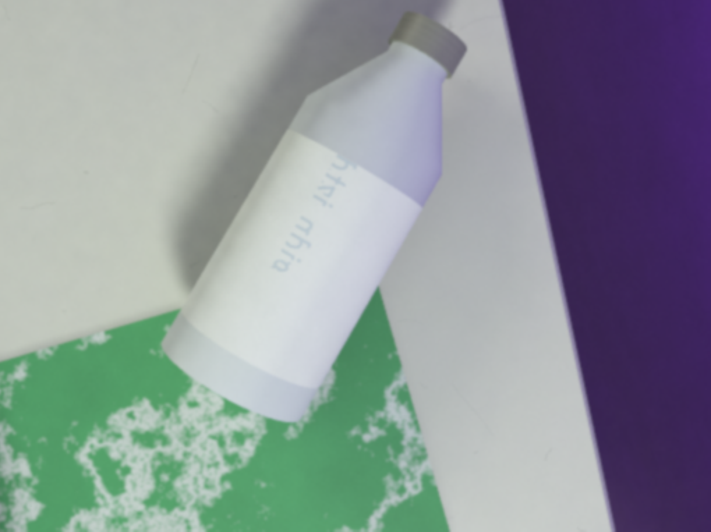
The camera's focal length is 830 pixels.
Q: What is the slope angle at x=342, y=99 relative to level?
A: approximately 41°
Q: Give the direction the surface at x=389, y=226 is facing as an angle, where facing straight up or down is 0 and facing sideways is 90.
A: approximately 51°
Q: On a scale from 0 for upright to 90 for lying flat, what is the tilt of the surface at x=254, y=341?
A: approximately 84°
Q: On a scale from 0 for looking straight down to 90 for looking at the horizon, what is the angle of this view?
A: approximately 3°
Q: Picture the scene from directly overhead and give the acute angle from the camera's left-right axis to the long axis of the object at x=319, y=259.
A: approximately 60°
